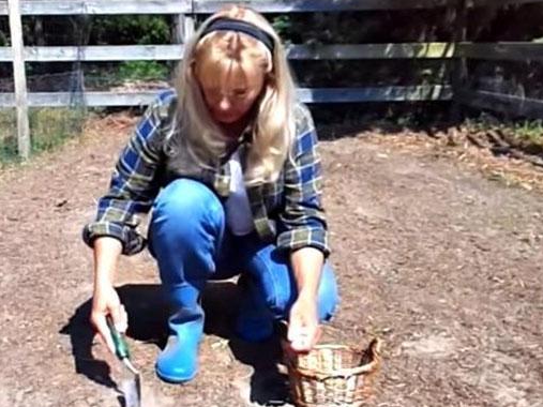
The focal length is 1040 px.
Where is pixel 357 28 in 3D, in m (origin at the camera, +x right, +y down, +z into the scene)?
(0.64, -1.31, 7.77)

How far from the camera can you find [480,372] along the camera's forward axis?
105 inches

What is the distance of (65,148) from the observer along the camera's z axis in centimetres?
655

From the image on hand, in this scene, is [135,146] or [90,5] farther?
[90,5]

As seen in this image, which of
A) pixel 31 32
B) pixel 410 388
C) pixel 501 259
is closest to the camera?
pixel 410 388

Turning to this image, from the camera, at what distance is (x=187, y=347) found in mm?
2650

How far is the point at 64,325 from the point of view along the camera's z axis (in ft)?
9.90

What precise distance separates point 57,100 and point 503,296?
489 cm

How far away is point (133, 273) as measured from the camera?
351 cm

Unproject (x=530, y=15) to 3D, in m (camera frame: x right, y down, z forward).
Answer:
(1.79, -1.30, 7.19)

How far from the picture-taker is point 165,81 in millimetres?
8792

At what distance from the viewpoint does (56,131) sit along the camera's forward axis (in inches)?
268

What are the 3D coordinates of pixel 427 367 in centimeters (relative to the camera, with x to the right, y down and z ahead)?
(41, 43, 269)

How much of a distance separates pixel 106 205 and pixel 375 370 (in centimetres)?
77

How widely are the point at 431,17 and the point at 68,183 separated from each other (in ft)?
11.7

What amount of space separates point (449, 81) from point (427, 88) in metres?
0.17

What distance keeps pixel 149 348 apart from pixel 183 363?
23 cm

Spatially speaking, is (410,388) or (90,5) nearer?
(410,388)

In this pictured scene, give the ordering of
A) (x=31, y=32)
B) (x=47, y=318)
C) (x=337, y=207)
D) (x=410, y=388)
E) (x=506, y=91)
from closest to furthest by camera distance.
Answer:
(x=410, y=388), (x=47, y=318), (x=337, y=207), (x=506, y=91), (x=31, y=32)

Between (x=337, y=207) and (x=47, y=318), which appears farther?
(x=337, y=207)

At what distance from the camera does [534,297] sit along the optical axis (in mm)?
3207

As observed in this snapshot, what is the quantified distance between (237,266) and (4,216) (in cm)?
203

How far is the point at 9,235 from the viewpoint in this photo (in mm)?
4109
